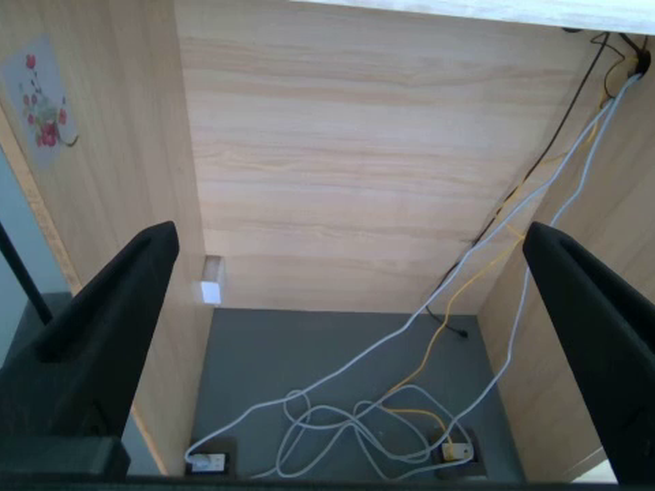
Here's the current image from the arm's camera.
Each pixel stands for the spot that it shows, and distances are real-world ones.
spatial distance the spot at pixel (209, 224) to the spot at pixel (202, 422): 45.9 centimetres
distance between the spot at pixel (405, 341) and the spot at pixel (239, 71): 79.9 centimetres
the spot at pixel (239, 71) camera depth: 77.3 centimetres
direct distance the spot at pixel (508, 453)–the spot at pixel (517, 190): 62.0 centimetres
